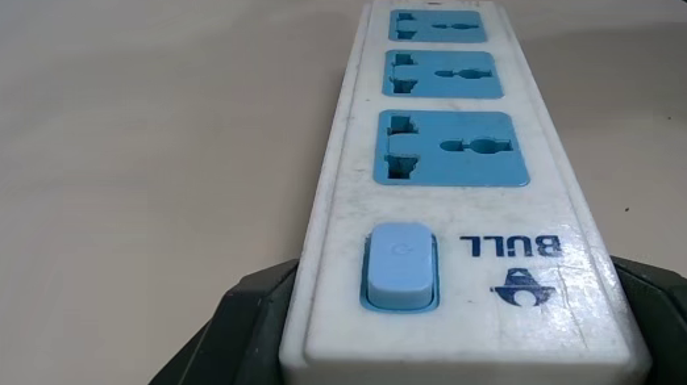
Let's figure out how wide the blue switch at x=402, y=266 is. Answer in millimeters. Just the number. 11
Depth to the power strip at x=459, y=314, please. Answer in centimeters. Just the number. 8.1
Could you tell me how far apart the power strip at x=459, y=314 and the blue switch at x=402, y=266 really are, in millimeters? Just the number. 12
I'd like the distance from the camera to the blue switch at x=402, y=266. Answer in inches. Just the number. 3.3
